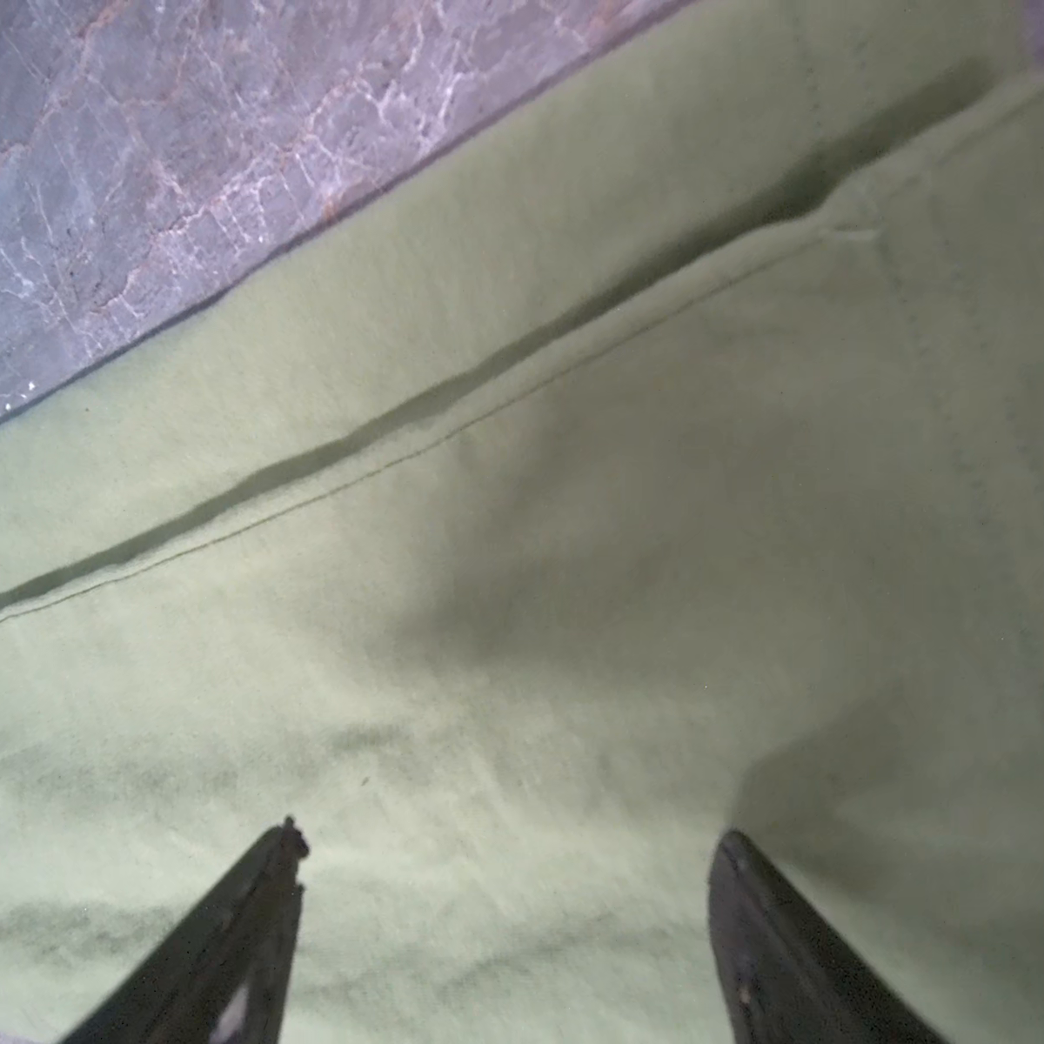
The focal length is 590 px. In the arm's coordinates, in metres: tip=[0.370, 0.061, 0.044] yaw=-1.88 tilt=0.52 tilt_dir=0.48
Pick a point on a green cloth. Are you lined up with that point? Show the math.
Green cloth: at (610, 587)
Where the gripper would land: (574, 762)
Gap right in the image ≈ 0.006 m
Gap up in the image ≈ 0.036 m
Image right, in the arm's axes = (cos(yaw), sin(yaw)) = (cos(-1.88), sin(-1.88)) = (-0.304, -0.953)
Image up, in the arm's axes = (-sin(yaw), cos(yaw)) = (0.953, -0.304)
Move = gap right × image right + gap up × image up = 0.006 × (-0.304, -0.953) + 0.036 × (0.953, -0.304) = (0.032, -0.017) m
Target = tip + move = (0.370, 0.061) + (0.032, -0.017) = (0.402, 0.044) m
Length of the move = √(0.032² + (-0.017)²) = 0.036 m
Lined up (within 0.02 m)? 0.036 ≥ 0.02, so no
